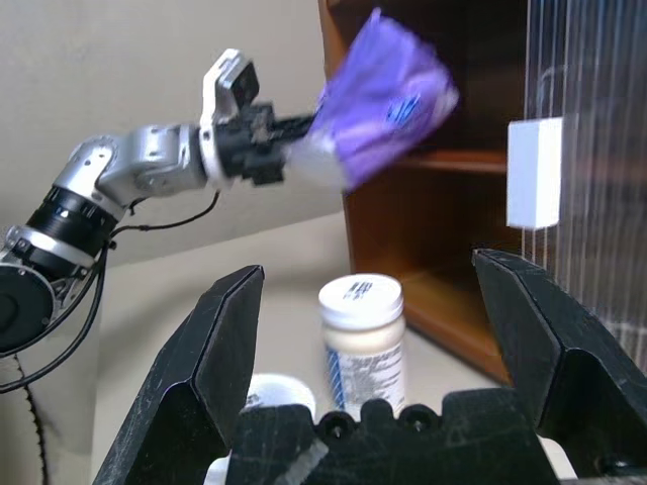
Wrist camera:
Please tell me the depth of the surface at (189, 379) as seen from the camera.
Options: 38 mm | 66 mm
66 mm
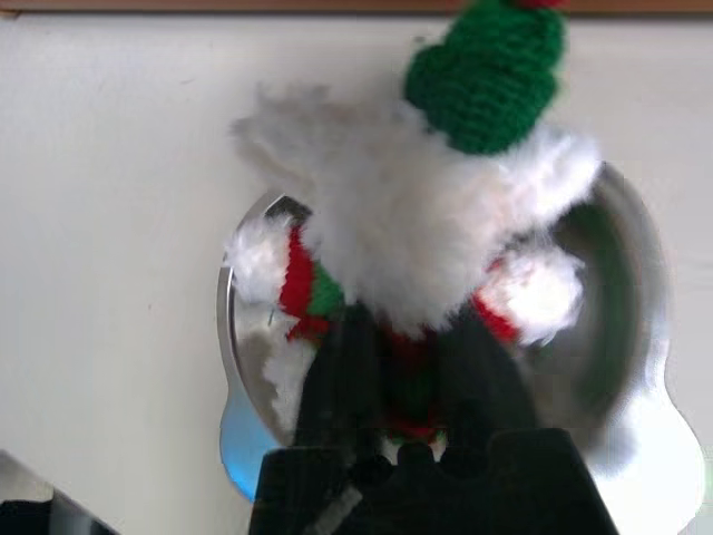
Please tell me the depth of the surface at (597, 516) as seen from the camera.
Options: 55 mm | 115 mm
55 mm
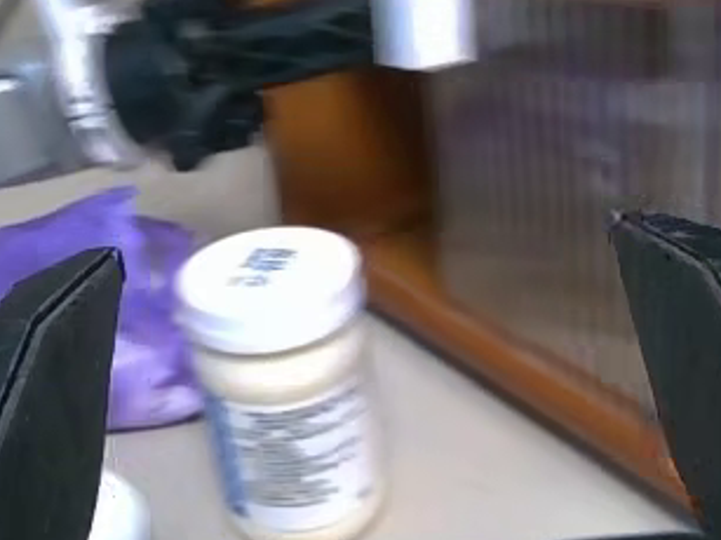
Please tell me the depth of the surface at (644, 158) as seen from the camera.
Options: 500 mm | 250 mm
250 mm
